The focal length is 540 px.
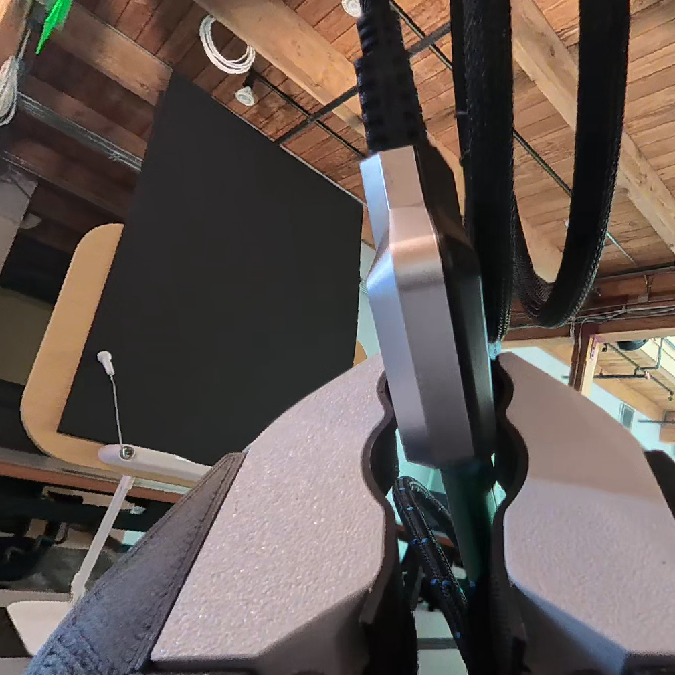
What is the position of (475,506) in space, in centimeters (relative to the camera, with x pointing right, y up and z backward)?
(2.7, -3.2, -9.6)

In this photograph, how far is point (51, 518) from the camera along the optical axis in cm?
168.8

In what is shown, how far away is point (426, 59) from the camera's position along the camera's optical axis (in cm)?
342.4

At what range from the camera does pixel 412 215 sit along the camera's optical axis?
0.086 meters

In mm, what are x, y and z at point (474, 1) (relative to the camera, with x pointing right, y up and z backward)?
(22, 50, -84)

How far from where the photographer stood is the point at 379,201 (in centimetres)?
9.3

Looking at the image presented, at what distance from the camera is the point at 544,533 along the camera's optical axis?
0.231ft

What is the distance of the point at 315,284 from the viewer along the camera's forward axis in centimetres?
71.5

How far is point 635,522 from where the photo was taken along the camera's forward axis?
0.069 metres

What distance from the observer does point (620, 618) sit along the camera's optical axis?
5.7 centimetres

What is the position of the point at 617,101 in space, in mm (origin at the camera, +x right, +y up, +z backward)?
(45, 37, -82)

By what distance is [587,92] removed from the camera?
0.083 metres
